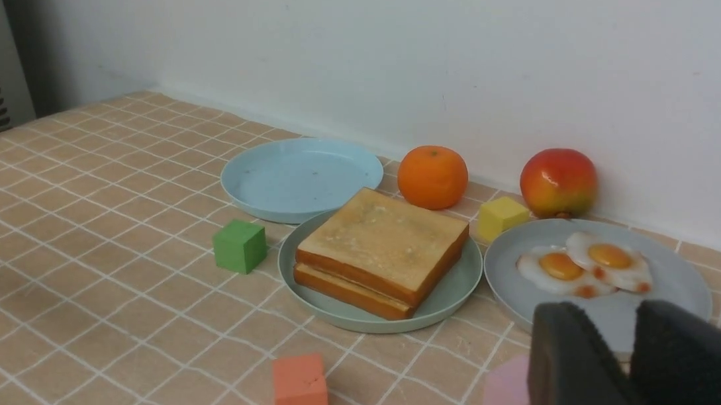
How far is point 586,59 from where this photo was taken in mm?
591

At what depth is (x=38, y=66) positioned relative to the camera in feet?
3.877

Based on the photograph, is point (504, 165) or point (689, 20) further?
point (504, 165)

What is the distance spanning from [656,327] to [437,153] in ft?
1.793

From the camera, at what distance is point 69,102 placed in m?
1.175

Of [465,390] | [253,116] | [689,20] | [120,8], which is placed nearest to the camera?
[465,390]

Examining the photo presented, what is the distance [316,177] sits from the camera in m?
0.717

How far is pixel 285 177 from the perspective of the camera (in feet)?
2.354

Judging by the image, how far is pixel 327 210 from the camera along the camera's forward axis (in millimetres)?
613

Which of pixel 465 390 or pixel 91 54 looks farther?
pixel 91 54

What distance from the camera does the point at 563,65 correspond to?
1.986 ft

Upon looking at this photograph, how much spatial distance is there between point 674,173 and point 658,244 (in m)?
0.077

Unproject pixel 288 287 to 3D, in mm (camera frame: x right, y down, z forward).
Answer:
(-61, 71, 504)

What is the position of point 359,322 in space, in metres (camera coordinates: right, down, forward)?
(-0.001, 0.095, 0.472)

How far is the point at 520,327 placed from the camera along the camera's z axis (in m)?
0.492

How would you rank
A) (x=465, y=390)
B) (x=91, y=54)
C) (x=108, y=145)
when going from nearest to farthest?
(x=465, y=390), (x=108, y=145), (x=91, y=54)

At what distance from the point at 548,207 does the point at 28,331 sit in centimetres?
48.3

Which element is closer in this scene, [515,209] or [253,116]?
[515,209]

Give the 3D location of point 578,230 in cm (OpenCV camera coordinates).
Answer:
(21.5, 2.8, 59.1)

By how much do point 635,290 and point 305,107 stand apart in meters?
0.489

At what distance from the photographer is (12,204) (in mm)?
666

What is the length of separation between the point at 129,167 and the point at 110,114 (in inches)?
7.47

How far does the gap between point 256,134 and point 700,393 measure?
2.543ft
